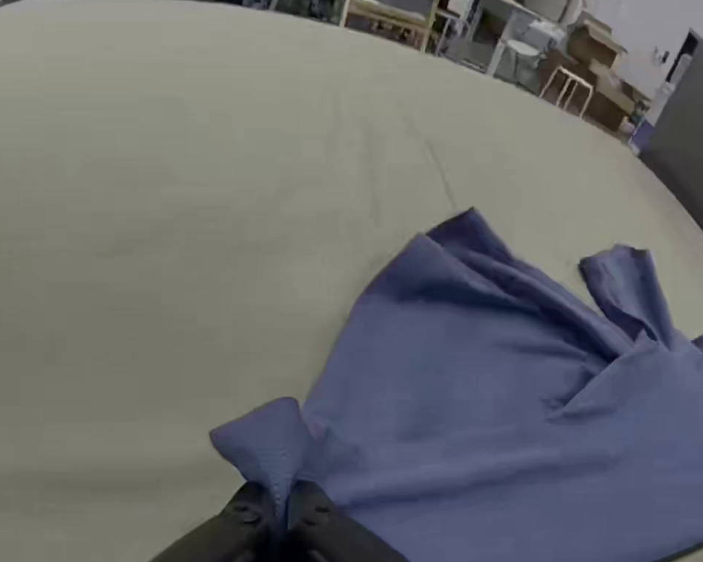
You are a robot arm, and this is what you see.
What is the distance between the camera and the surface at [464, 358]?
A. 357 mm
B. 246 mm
B.
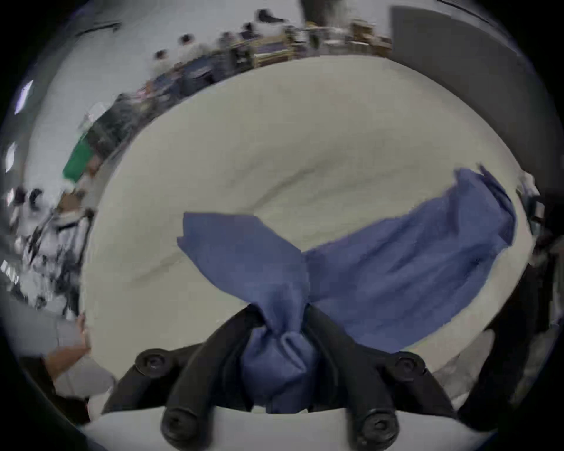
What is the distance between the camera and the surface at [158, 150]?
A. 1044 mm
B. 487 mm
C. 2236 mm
B.
